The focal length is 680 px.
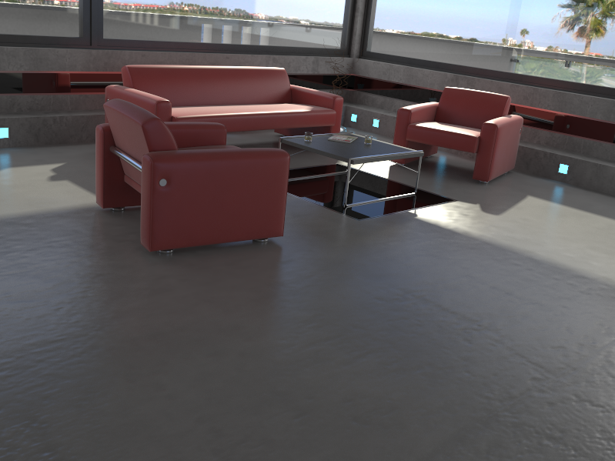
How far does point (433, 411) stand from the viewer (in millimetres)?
3019

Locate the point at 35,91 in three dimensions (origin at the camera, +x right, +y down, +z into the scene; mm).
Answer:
(-2913, -1481, 7268)

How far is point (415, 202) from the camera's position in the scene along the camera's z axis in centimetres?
640

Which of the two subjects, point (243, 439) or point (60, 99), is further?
point (60, 99)

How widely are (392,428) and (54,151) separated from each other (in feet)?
17.3

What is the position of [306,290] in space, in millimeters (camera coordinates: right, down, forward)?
(-5, 366, 4164)

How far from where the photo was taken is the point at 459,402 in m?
3.11

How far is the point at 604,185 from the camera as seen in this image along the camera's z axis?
24.8ft

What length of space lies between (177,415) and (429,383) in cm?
120

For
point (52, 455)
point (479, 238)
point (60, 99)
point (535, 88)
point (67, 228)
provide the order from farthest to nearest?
1. point (535, 88)
2. point (60, 99)
3. point (479, 238)
4. point (67, 228)
5. point (52, 455)

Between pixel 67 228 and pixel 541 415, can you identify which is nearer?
pixel 541 415

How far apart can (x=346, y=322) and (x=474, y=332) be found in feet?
2.36

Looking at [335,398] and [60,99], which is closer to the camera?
[335,398]

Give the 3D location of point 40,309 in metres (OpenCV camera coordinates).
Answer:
(-1.40, 0.42, 3.58)

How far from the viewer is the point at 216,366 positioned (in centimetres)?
320

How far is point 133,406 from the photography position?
283cm

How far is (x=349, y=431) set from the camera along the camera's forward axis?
281 cm

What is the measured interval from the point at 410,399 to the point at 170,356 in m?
1.14

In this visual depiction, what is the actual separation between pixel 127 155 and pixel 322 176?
2.65 meters

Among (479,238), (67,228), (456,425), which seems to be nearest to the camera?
(456,425)

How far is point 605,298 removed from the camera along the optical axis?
4.53 metres

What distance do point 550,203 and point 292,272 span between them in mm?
3567

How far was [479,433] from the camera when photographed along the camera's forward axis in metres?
2.89
